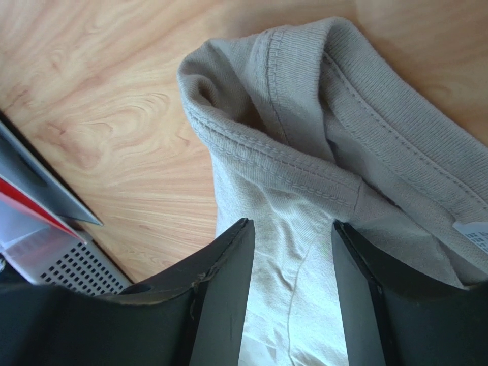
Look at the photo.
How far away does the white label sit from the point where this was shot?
4.2 in.
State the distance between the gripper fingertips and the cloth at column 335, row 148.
1.8 in.
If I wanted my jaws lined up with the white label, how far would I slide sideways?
Right: 2.5 in.
